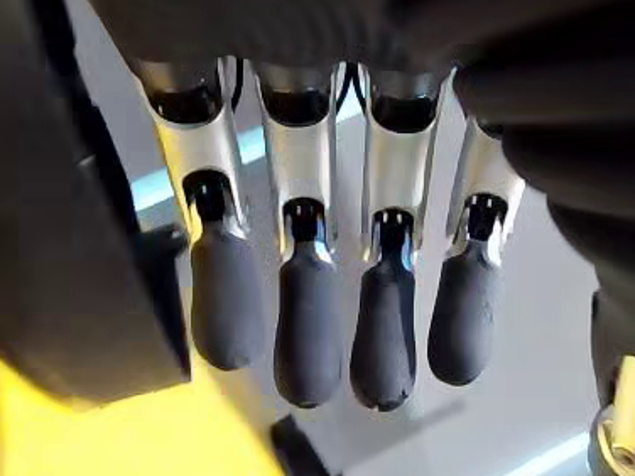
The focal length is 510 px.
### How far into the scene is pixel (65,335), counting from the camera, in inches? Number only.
5.9

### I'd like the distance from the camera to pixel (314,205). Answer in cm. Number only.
14.6

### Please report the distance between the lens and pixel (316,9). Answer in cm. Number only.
7.4

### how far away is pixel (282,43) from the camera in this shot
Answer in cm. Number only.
8.3

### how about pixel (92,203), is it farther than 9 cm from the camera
yep

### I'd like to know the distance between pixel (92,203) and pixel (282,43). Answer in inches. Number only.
3.2

